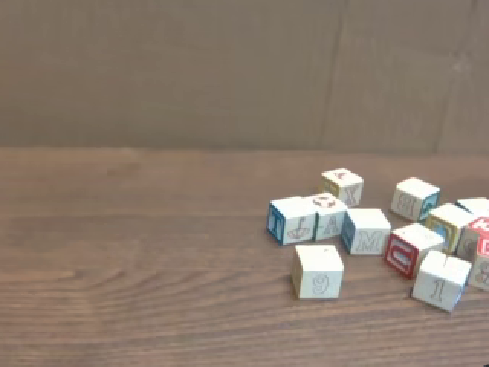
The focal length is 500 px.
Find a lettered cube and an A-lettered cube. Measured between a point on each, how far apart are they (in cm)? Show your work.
Lettered cube: pixel (413, 240), depth ≈ 38.8 cm
A-lettered cube: pixel (443, 271), depth ≈ 35.8 cm
Offset in the image plane ≈ 2.3 cm
Depth offset = 38.8 - 35.8 = 3.0 cm
Straight-line distance = √(offset in the image plane² + depth offset²) = √(2.3² + 3.0²) = 3.8 cm
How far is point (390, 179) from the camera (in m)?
0.554
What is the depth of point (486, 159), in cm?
60.7
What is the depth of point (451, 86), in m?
0.582
